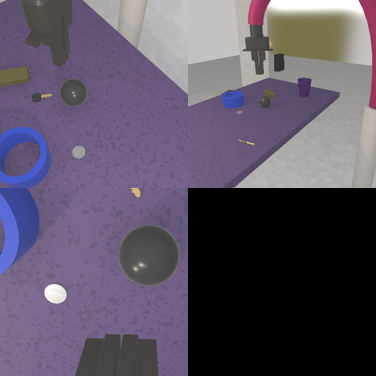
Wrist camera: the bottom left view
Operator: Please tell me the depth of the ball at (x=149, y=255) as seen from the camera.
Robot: 20.5 cm
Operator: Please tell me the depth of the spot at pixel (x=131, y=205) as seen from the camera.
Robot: 24.3 cm
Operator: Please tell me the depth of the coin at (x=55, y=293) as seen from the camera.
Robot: 29.7 cm
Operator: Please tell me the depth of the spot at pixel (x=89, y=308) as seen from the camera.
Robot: 30.2 cm
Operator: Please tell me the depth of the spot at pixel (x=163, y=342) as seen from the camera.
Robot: 30.8 cm
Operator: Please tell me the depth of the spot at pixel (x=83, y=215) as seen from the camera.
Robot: 25.6 cm
